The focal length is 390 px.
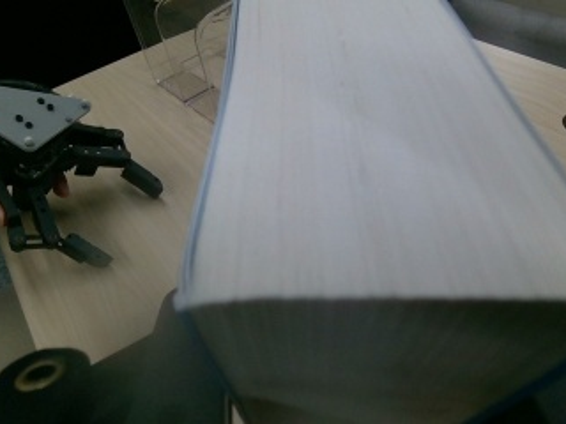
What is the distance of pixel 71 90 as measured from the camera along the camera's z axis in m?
0.550

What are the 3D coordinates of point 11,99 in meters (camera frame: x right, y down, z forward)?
(-0.182, -0.075, 0.262)

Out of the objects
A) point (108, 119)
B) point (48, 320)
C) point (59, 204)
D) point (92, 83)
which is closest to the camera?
point (48, 320)

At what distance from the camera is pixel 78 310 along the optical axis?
0.313m

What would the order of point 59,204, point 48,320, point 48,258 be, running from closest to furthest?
point 48,320, point 48,258, point 59,204

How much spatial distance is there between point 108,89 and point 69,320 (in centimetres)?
35.3

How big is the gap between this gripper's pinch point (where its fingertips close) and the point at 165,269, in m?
0.246

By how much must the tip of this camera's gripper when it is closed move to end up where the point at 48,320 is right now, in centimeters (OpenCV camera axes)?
(-19.9, 8.0, 19.8)

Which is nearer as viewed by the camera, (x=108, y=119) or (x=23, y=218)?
(x=23, y=218)

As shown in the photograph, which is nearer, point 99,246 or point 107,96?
point 99,246

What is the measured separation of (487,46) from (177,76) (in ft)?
1.347

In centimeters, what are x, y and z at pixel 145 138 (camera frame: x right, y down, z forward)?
(-15.9, -8.6, 45.2)

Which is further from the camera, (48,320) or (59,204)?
(59,204)

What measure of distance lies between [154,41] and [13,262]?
0.950ft

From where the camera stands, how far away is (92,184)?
41.1 centimetres

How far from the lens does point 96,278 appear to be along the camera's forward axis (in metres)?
0.331

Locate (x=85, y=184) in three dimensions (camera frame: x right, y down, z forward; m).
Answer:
(-0.209, -0.029, 0.413)

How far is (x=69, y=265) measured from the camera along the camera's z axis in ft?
1.127

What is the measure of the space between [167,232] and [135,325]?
9.0 centimetres

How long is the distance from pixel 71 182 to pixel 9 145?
13.1 cm

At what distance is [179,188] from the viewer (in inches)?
15.38

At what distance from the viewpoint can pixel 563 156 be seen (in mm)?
353

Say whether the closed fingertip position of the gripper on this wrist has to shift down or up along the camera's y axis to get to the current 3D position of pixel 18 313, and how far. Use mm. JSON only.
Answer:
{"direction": "down", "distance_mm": 97}

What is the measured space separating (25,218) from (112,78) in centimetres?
27.8

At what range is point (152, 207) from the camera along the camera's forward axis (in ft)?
1.237

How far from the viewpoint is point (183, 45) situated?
449mm
